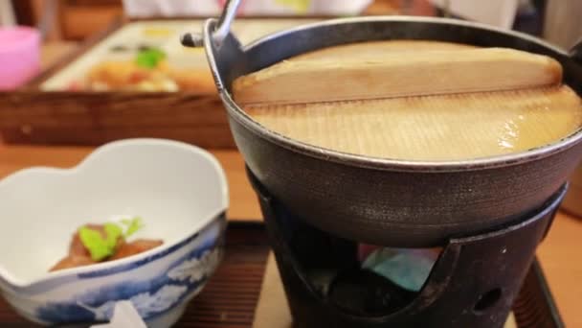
Which is further into the scene, the green garnish at (110, 238) or the point at (79, 143)?
=> the point at (79, 143)
Which is further into the scene, the point at (398, 240) or the point at (99, 169)?
=> the point at (99, 169)
Tell me how far into the scene the pickled food in bowl at (104, 244) sits, measured from the camera. Round it. Don't use digits.
=> forty-two centimetres
depth of the point at (140, 263)
Round it. Don't use digits.
=> thirty-seven centimetres
Estimate how far the pickled food in bowl at (104, 244) lies from the point at (140, 263) in the physical scene. Round it. Don't use digits.
=> five centimetres
dist the point at (398, 240) to the green garnish at (110, 238)? Round it. Don't use digits.
=> sixteen centimetres
Estimate the true distance between the point at (79, 143) and the point at (99, 169). Round it. Don't use digits.
=> eight centimetres
